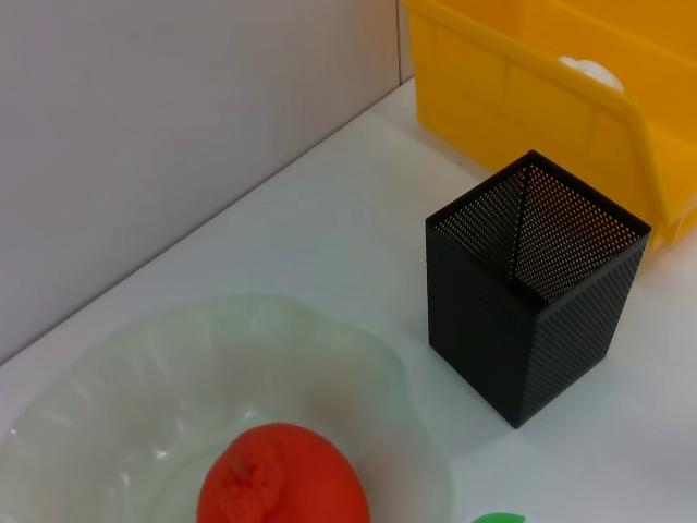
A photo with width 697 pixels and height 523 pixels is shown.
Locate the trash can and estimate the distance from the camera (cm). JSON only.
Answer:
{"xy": [523, 65], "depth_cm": 37.6}

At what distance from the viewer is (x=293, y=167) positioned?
19.76 inches

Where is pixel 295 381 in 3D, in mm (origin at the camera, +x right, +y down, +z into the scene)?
(-24, 65, 363)

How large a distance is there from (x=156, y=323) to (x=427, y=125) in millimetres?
258

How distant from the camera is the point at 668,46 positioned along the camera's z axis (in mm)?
438

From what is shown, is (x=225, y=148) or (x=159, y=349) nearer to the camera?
(x=159, y=349)

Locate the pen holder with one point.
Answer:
[528,295]

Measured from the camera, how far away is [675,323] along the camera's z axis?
386mm

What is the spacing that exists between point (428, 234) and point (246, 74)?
189 millimetres

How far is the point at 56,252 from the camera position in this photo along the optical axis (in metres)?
0.398

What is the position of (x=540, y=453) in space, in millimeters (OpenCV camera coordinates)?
(104, 99, 347)

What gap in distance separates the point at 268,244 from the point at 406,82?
19.5cm

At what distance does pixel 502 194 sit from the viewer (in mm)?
337

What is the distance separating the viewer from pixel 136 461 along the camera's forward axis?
36.3 cm

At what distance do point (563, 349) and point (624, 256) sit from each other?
0.056 m

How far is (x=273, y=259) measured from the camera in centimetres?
44.9

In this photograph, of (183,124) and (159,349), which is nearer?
(159,349)

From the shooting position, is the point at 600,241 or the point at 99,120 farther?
the point at 99,120

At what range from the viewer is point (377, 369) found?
33.8 cm
